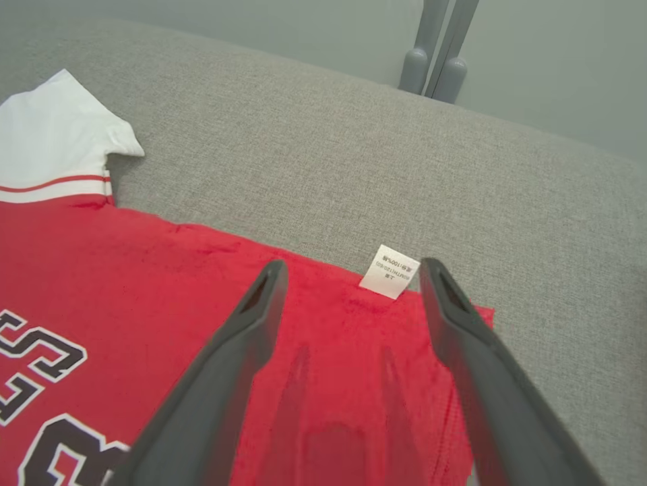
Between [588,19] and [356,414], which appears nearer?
[356,414]

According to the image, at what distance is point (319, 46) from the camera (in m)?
0.62

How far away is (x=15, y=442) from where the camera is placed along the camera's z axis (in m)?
0.18

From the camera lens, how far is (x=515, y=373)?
0.07 metres

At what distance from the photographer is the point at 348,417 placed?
0.603ft

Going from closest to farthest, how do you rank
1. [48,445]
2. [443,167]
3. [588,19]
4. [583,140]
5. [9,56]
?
[48,445] < [443,167] < [9,56] < [588,19] < [583,140]

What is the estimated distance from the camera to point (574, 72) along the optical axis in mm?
491

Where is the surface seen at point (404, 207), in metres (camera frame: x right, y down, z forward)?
(0.062, -0.027, 0.250)

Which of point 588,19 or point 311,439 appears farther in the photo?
point 588,19

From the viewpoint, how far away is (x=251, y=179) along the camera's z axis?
0.26 m

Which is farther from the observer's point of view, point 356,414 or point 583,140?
point 583,140

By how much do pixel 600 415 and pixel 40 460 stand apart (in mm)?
319

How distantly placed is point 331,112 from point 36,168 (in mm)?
236

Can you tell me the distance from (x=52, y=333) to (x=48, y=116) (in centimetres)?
18.4

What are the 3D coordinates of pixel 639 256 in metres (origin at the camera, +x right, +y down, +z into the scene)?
(0.247, 0.011, 0.242)

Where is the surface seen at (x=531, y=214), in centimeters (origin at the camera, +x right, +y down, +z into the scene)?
(16.5, -2.2, 25.5)

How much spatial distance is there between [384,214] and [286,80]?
0.581 feet

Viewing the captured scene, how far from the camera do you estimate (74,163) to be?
23.7 centimetres

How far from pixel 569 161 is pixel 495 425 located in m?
0.33

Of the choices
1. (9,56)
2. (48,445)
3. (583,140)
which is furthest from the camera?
(583,140)

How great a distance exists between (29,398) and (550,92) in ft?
2.40

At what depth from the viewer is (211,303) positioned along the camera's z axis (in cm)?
20.7

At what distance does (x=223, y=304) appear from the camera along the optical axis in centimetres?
20.7
